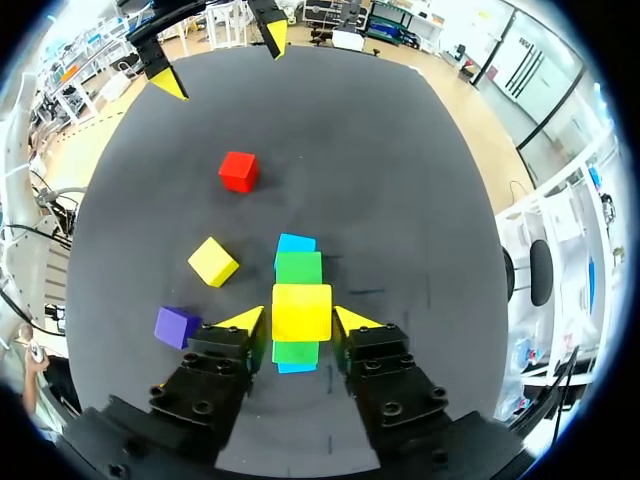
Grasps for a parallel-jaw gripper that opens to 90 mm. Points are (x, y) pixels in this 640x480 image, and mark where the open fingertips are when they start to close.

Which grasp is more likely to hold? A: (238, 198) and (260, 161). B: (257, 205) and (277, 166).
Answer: A

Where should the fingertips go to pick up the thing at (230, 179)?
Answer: [[210, 202], [271, 154]]

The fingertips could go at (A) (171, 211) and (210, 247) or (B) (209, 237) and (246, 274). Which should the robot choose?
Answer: B

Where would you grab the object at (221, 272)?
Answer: [[195, 243], [244, 286]]

